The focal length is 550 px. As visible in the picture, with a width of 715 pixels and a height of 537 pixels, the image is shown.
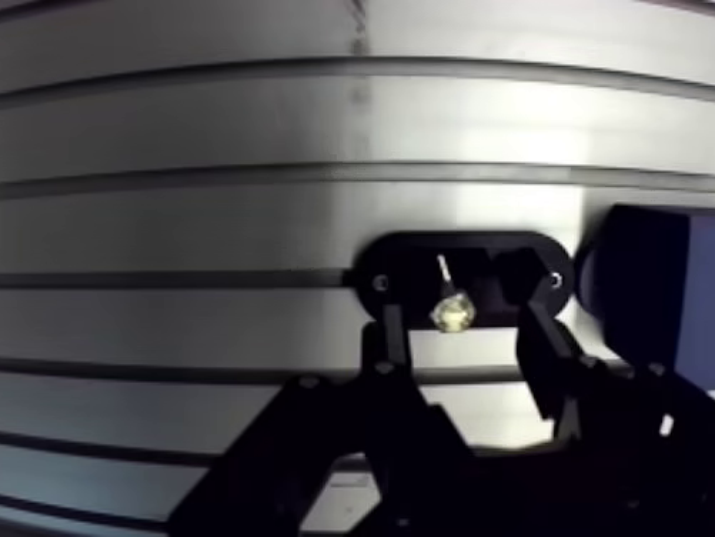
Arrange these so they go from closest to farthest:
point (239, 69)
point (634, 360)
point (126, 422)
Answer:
1. point (634, 360)
2. point (239, 69)
3. point (126, 422)

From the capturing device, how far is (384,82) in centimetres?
24.2

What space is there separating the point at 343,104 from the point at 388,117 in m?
0.02

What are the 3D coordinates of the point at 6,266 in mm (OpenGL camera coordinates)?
(-195, 2, -258)

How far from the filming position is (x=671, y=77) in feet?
0.78

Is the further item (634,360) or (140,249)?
(140,249)

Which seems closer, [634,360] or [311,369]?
[634,360]

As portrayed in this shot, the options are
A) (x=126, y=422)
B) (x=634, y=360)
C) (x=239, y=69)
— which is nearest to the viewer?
(x=634, y=360)

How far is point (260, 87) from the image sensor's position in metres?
0.24

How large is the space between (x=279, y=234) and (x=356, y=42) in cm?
9.7

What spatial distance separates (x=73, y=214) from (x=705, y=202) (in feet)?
1.09

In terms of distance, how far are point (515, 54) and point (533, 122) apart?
0.03 m

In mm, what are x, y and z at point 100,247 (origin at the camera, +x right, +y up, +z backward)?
(-130, 11, -256)

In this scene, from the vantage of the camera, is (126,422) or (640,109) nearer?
(640,109)

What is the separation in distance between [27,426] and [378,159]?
0.25 m

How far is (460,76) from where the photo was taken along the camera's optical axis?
0.24m

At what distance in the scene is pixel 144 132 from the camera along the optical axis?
9.70 inches

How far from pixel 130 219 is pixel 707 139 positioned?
302mm

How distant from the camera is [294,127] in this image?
0.808ft

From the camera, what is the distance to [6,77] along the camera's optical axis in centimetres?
24.1

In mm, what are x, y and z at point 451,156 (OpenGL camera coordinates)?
(43, 52, -247)

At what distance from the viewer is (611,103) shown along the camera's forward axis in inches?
9.53

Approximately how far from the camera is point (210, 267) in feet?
0.84
